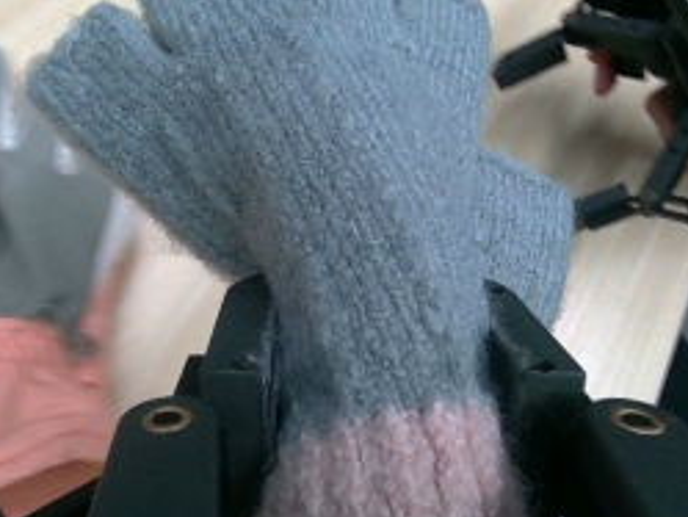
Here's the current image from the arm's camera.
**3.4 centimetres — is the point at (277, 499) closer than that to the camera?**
No

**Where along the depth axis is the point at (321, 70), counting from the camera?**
10.7 centimetres

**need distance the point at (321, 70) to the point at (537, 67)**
26.5 centimetres

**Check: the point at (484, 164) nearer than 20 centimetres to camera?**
Yes

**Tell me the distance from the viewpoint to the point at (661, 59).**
29.7 centimetres

